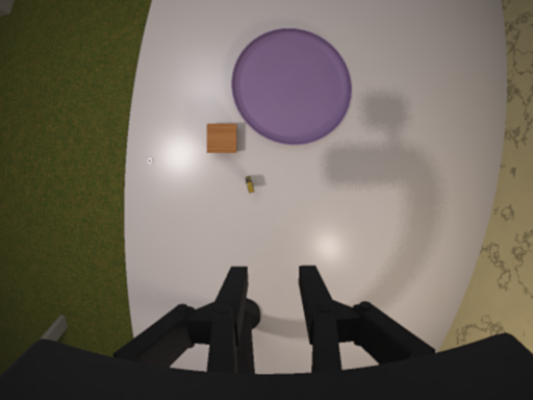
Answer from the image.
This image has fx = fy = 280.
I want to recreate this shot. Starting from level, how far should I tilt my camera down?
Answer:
77°
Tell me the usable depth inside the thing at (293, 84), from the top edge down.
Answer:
1.6 centimetres
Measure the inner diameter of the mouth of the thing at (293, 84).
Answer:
22.8 centimetres
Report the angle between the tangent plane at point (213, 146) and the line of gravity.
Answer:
90°
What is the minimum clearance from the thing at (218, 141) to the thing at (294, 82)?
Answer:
1.5 centimetres
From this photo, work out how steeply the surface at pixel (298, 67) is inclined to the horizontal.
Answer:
0°
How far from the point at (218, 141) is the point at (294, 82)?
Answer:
18.7 centimetres
